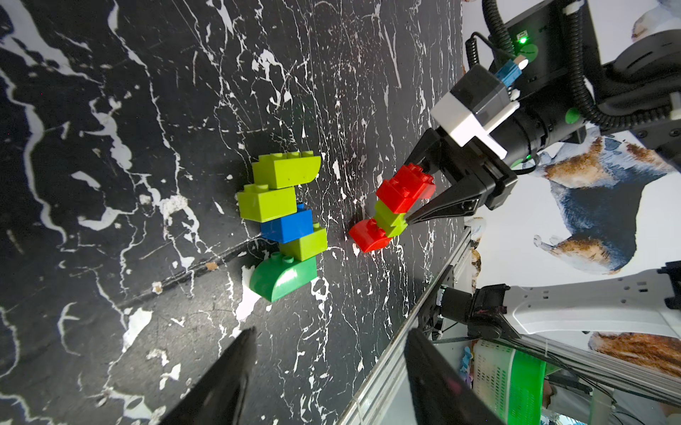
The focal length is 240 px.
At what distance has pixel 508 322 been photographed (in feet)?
1.36

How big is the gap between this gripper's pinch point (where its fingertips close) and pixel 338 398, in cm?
26.0

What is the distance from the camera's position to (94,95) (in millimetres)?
121

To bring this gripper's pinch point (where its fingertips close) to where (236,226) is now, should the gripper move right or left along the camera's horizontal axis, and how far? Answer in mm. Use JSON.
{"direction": "left", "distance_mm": 73}

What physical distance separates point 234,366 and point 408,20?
1.442ft

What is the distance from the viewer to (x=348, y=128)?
10.60 inches

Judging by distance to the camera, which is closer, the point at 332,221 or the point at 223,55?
the point at 223,55

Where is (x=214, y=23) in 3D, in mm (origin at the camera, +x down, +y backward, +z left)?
(-116, -160, 79)

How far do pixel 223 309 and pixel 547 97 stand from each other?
33.9 centimetres

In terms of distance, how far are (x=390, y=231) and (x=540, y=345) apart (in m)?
0.71

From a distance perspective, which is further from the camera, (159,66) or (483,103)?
(483,103)

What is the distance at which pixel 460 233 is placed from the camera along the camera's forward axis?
25.74 inches

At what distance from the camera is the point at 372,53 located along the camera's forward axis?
292mm

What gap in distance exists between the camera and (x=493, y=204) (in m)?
0.24

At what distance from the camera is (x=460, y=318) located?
1.589 ft

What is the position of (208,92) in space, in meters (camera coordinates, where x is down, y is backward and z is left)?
(-0.073, -0.160, 0.083)

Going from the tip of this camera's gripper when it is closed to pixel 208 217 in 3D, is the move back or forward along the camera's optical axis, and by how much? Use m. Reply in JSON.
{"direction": "forward", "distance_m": 0.071}

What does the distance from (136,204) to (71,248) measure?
33mm

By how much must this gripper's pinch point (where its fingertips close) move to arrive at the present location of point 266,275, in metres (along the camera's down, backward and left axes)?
(-0.002, -0.088, 0.051)

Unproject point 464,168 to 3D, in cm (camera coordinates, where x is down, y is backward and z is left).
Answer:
(-3.8, -24.0, -13.4)

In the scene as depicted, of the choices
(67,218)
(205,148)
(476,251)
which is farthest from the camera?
(476,251)

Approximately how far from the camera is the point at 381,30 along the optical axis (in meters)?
0.30

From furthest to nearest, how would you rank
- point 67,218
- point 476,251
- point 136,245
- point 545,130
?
point 476,251
point 545,130
point 136,245
point 67,218

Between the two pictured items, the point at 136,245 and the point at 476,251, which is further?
the point at 476,251

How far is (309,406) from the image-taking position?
0.26 metres

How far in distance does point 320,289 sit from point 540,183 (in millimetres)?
660

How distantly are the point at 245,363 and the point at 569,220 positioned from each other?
2.620 ft
